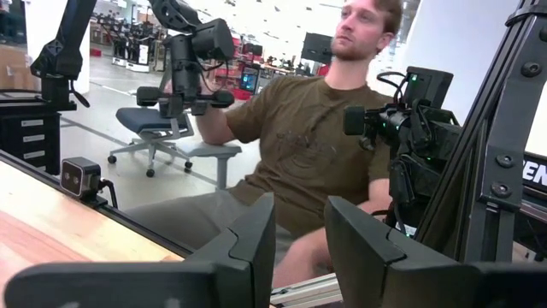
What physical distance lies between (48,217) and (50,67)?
1.803ft

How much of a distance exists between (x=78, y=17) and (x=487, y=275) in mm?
907

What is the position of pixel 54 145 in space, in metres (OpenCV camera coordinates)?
(-0.599, -0.031, 0.739)

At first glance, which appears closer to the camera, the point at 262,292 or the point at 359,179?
the point at 262,292

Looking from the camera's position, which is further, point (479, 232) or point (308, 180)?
point (308, 180)

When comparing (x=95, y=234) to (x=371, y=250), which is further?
(x=95, y=234)

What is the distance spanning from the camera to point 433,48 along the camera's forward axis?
8.621 ft

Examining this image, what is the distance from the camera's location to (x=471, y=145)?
0.601ft

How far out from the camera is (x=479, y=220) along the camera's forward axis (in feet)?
0.487

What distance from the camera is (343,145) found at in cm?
61.4

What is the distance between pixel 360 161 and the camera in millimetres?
605

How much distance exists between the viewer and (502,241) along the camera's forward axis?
0.143 meters

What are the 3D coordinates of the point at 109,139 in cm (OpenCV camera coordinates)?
(-162.6, -17.2, 268.8)

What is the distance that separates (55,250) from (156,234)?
0.111 meters

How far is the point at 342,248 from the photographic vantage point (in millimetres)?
85

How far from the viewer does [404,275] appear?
0.052m

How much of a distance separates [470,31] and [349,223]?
10.287 feet
